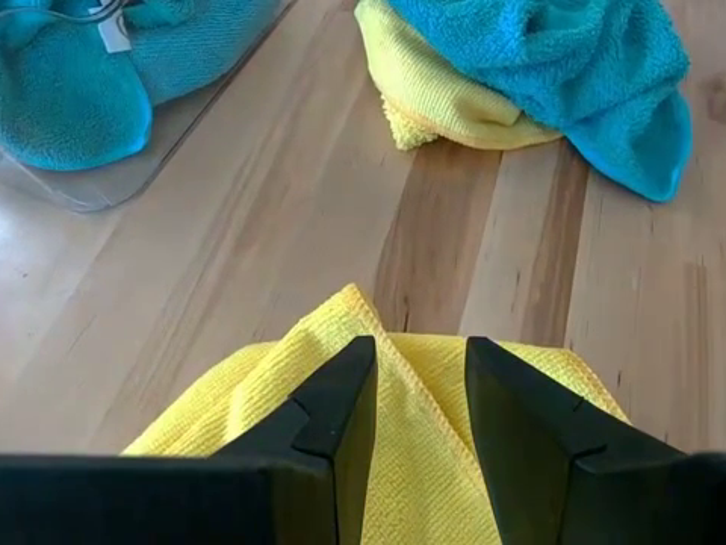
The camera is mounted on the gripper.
1. Determine whether the point at (507, 524) or the point at (710, 74) is closer to the camera. Format: JSON
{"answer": "point at (507, 524)"}
2. From this vantage point, how far off is the point at (141, 333), in mm? Format: JSON
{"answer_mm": 220}
3. How far away from the viewer does the point at (383, 262) sit, in mm? Format: JSON
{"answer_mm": 228}
4. Any idea how far the point at (383, 262) is from the point at (710, 74), in mm? Format: JSON
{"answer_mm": 219}
5. I'd like the distance from the camera to the point at (654, 132). Measure in mm. Format: JSON
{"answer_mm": 234}
6. What distance separates the point at (499, 82) from the camera, in mm? Format: JSON
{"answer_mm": 230}
7. How much distance separates the camera from the point at (350, 224), in mm? Format: JSON
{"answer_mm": 239}
